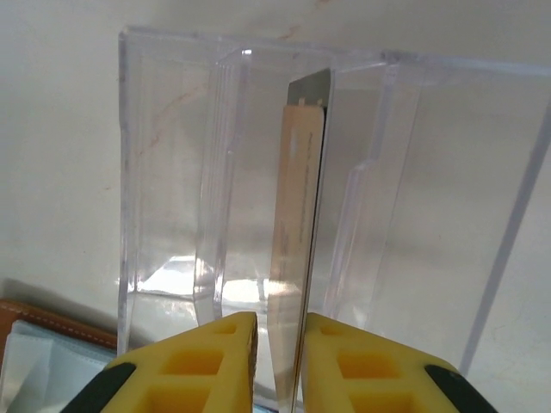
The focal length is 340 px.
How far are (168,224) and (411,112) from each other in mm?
110

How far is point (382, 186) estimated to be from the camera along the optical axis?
138 millimetres

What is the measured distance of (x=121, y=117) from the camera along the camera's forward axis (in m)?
0.14

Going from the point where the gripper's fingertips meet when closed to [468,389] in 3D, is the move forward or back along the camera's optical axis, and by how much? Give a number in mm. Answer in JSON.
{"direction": "back", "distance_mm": 37}

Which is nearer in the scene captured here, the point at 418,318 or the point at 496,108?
the point at 496,108

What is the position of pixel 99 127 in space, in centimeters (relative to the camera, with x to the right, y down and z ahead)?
(-7.1, -3.2, 13.6)

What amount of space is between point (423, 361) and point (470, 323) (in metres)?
0.11

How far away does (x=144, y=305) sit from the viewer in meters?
0.16

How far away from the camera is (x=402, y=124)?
0.431 feet

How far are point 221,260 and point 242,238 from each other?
14mm

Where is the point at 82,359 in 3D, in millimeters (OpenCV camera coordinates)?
(-88, 70, 154)

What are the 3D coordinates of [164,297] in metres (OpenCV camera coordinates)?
(-0.051, 0.042, 0.157)

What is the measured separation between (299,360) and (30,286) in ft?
0.47

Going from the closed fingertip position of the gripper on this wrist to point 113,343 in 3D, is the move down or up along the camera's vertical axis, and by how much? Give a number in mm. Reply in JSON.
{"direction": "down", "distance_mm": 32}

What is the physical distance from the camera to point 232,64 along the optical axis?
128 mm

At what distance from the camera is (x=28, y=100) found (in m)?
0.13

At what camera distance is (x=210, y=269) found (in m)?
0.15

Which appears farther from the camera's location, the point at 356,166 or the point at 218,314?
the point at 218,314

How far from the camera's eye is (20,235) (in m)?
0.15

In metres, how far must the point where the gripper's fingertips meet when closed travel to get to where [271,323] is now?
0.06

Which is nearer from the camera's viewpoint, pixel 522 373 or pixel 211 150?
pixel 211 150

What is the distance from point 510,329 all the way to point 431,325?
36 mm

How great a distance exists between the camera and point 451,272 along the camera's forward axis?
14.8 centimetres

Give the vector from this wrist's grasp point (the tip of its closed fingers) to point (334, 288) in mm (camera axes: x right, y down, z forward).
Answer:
(26, 3, 58)
